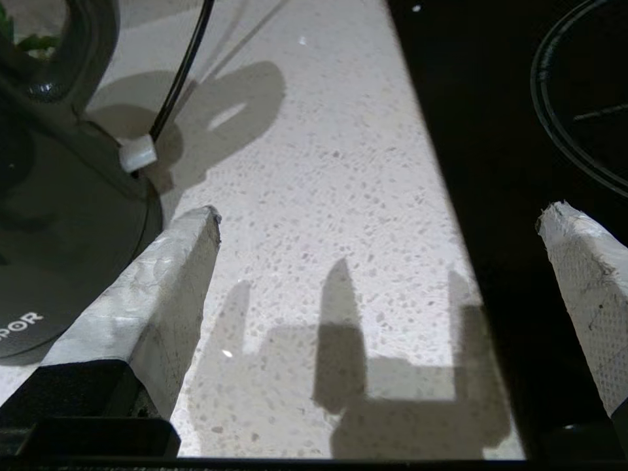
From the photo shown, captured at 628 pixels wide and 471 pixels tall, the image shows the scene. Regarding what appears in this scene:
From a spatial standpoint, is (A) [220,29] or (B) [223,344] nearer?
(B) [223,344]

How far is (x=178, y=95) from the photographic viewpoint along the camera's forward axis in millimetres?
314

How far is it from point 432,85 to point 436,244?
11.3 centimetres

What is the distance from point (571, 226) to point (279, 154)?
0.200m

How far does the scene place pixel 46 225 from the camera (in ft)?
0.639

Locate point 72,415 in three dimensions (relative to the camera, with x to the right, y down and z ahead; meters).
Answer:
(-0.036, 0.027, 0.066)

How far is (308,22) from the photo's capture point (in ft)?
1.109

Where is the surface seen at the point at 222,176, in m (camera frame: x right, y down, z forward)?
(-0.057, -0.037, 0.275)

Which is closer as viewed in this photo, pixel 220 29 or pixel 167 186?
pixel 167 186

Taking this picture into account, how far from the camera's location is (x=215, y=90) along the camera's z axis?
323 millimetres

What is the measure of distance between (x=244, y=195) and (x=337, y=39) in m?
0.146

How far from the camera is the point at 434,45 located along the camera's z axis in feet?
0.930

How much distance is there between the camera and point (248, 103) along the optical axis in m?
0.306

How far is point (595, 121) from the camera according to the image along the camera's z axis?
22.1 cm

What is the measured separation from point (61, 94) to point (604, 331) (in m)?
0.213

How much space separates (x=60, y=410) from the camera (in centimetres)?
6.6

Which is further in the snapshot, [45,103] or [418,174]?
[418,174]
